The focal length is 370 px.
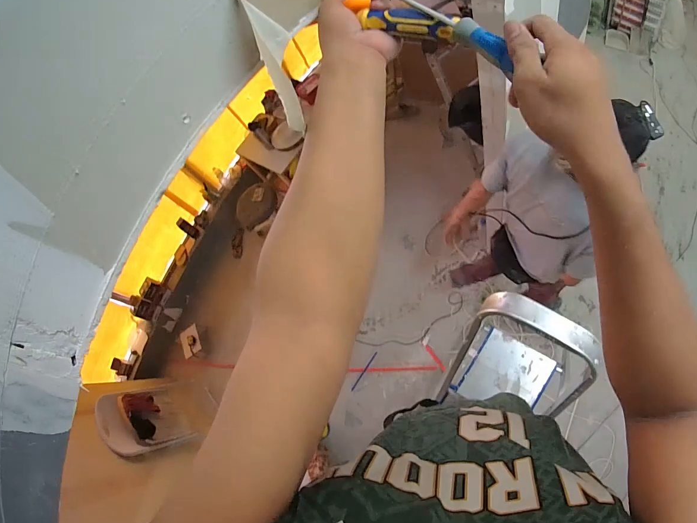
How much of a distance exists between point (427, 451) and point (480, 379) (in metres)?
0.833

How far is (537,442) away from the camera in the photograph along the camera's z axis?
0.305 meters

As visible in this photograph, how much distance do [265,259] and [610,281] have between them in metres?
0.279

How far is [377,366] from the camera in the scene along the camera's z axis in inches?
97.77

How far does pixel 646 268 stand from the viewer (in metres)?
0.196

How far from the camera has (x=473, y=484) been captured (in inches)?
9.73

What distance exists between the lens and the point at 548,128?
0.683 feet

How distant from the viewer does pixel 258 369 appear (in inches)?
9.89

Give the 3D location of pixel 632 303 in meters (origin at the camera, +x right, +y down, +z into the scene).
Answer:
(0.209, 0.029, 0.211)

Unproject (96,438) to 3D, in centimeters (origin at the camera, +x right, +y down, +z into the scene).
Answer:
(-199.5, 123.2, 203.1)

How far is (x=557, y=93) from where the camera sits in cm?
19.6

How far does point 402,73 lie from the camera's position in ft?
10.152

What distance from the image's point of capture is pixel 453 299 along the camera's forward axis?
243.7 centimetres

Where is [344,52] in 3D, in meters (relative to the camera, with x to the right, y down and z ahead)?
(-0.012, -0.193, 0.300)
